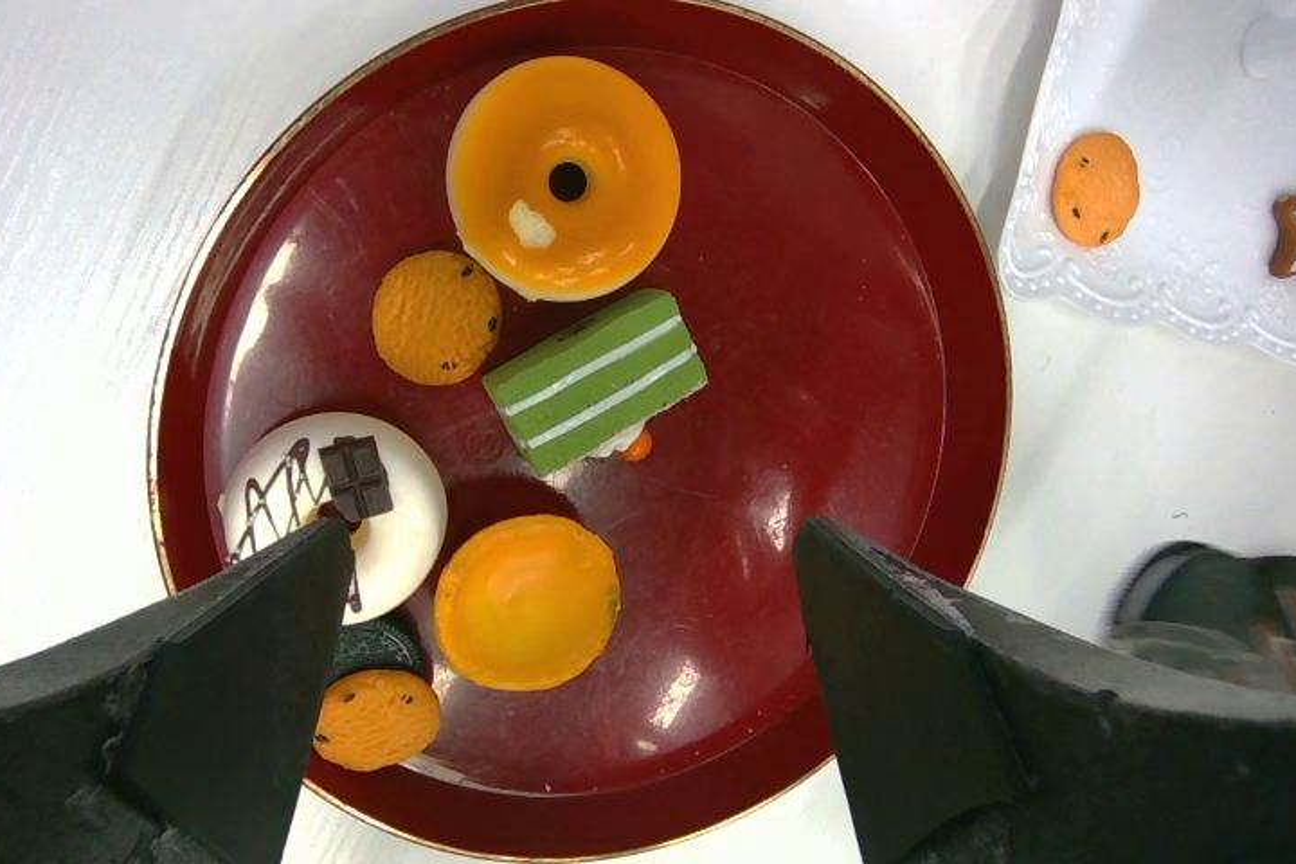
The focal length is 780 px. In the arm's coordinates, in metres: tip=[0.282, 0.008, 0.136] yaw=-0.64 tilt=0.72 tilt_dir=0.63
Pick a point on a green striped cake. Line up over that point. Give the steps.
Green striped cake: pixel (576, 395)
Where the gripper would land: (484, 419)
Error right in the picture ≈ 0.026 m
Error up in the picture ≈ 0.012 m
Picture right, in the arm's axes = (cos(yaw), sin(yaw)) = (cos(-0.64), sin(-0.64)) = (0.802, -0.597)
Picture up, in the arm's axes = (-sin(yaw), cos(yaw)) = (0.597, 0.802)
Move = error right × picture right + error up × picture up = 0.026 × (0.802, -0.597) + 0.012 × (0.597, 0.802) = (0.028, -0.006) m
Target = tip + move = (0.282, 0.008) + (0.028, -0.006) = (0.310, 0.002) m
Length of the move = √(0.028² + (-0.006)²) = 0.029 m
Lined up to begin with (within 0.02 m)? 0.029 ≥ 0.02, so no
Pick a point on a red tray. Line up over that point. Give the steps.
Red tray: pixel (825, 270)
Where the gripper would land: (484, 419)
Error right in the picture ≈ 0.128 m
Error up in the picture ≈ 0.049 m
Picture right, in the arm's axes = (cos(yaw), sin(yaw)) = (cos(-0.64), sin(-0.64)) = (0.802, -0.597)
Picture up, in the arm's axes = (-sin(yaw), cos(yaw)) = (0.597, 0.802)
Move = error right × picture right + error up × picture up = 0.128 × (0.802, -0.597) + 0.049 × (0.597, 0.802) = (0.132, -0.037) m
Target = tip + move = (0.282, 0.008) + (0.132, -0.037) = (0.414, -0.029) m
Length of the move = √(0.132² + (-0.037)²) = 0.137 m
Lined up to begin with (within 0.02 m)? 0.137 ≥ 0.02, so no
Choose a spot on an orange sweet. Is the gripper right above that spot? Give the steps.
Orange sweet: pixel (560, 157)
Where the gripper would land: (484, 419)
Error right in the picture ≈ 0.021 m
Error up in the picture ≈ 0.082 m
Picture right, in the arm's axes = (cos(yaw), sin(yaw)) = (cos(-0.64), sin(-0.64)) = (0.802, -0.597)
Picture up, in the arm's axes = (-sin(yaw), cos(yaw)) = (0.597, 0.802)
Move = error right × picture right + error up × picture up = 0.021 × (0.802, -0.597) + 0.082 × (0.597, 0.802) = (0.066, 0.053) m
Target = tip + move = (0.282, 0.008) + (0.066, 0.053) = (0.348, 0.061) m
Length of the move = √(0.066² + 0.053²) = 0.085 m
Lined up (within 0.02 m)? 0.085 ≥ 0.02, so no
